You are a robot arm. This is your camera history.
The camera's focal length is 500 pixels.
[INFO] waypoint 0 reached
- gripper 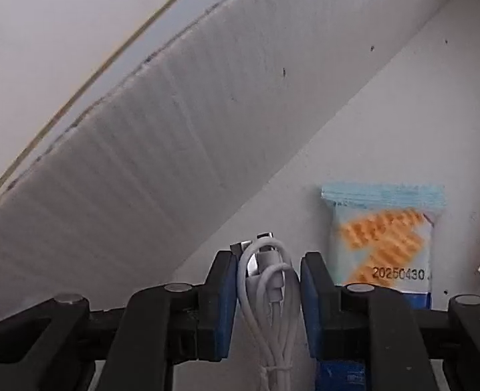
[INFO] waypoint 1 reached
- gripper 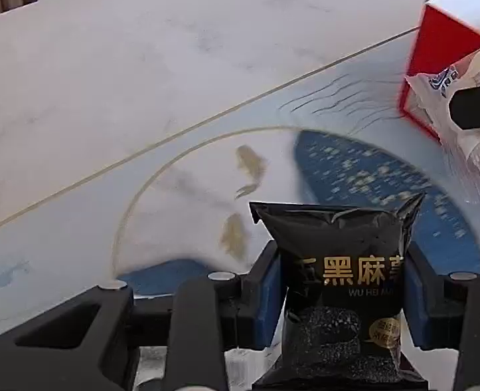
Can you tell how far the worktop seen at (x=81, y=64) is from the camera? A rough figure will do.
approximately 45 cm
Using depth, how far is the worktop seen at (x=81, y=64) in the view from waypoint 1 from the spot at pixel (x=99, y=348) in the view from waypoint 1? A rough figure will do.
approximately 42 cm
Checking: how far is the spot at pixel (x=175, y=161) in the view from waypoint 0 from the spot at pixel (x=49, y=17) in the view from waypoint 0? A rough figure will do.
approximately 17 cm
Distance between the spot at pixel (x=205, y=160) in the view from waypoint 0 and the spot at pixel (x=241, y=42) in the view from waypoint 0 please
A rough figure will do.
approximately 4 cm
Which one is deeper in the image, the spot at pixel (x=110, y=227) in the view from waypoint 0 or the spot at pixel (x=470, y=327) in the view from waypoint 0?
the spot at pixel (x=110, y=227) in the view from waypoint 0
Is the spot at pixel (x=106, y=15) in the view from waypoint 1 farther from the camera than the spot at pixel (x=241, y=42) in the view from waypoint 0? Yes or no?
yes
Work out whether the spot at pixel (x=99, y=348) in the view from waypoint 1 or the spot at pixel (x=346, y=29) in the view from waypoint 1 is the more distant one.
the spot at pixel (x=346, y=29) in the view from waypoint 1
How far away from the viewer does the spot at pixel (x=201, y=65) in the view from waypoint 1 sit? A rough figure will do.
approximately 45 cm
